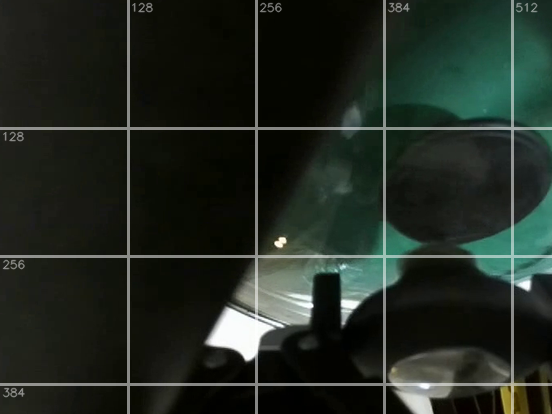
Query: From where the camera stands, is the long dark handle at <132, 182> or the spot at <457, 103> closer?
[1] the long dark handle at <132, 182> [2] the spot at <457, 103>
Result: [1] the long dark handle at <132, 182>
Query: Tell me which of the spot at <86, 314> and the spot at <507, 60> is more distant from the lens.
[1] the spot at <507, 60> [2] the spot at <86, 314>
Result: [1] the spot at <507, 60>
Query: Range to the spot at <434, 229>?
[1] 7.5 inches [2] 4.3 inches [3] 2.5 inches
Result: [1] 7.5 inches
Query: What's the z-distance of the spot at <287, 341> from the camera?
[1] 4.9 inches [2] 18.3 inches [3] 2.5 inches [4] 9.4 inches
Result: [1] 4.9 inches
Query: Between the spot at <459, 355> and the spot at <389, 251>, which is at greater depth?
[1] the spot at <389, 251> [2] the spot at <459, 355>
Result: [1] the spot at <389, 251>
